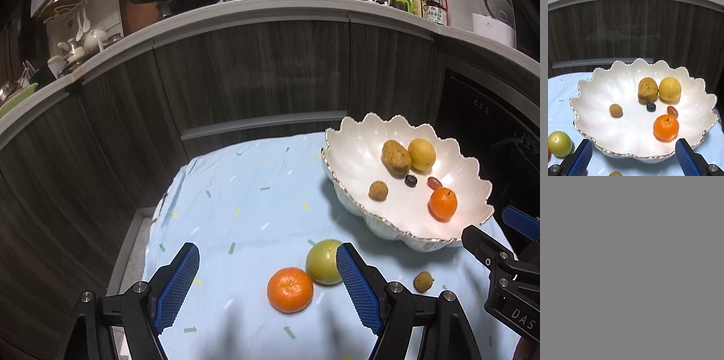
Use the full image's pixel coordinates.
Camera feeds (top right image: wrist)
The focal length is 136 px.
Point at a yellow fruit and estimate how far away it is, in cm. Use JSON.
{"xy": [669, 88], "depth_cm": 28.7}
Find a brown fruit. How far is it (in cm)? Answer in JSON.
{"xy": [647, 89], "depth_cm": 30.4}
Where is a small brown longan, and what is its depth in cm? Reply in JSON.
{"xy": [615, 110], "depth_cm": 27.3}
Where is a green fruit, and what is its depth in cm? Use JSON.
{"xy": [559, 143], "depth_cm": 19.8}
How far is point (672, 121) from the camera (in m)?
0.225
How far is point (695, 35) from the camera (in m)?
0.559
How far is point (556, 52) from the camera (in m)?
0.618
